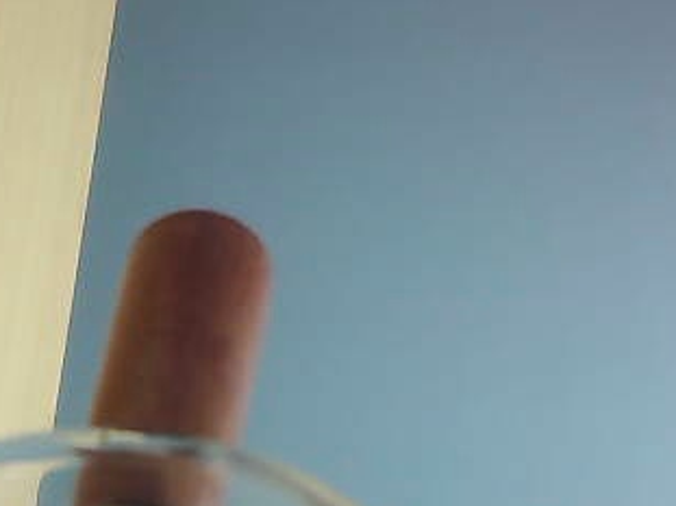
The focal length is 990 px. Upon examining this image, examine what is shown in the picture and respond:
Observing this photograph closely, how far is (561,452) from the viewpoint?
155.5 cm

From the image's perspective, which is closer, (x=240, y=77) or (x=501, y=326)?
(x=501, y=326)

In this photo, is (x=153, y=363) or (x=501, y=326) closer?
(x=153, y=363)

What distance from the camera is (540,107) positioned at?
1.876 meters

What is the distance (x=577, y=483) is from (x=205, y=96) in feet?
3.550

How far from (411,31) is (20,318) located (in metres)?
1.532

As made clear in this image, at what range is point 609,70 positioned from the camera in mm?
1883

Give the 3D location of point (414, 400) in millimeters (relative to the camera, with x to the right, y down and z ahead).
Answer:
(126, 245, 1644)

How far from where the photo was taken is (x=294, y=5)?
2.148 metres

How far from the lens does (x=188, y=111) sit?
207.0cm

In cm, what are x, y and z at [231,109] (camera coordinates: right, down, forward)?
(-21.8, -29.2, 204.5)

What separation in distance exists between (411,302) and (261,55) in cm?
68.0

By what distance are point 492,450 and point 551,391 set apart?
0.435 ft

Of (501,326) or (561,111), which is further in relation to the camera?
(561,111)

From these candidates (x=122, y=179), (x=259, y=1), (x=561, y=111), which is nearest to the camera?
(x=561, y=111)

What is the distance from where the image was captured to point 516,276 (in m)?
1.716

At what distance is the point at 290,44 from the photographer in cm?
209.6

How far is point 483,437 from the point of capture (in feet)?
5.219

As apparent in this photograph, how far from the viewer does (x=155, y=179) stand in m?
2.001

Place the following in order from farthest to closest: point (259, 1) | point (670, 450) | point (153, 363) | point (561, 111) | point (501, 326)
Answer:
point (259, 1) → point (561, 111) → point (501, 326) → point (670, 450) → point (153, 363)

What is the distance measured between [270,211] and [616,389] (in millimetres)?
704

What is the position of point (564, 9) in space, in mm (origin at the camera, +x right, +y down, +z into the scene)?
(416, -449, 1973)

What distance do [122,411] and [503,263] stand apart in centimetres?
166.1
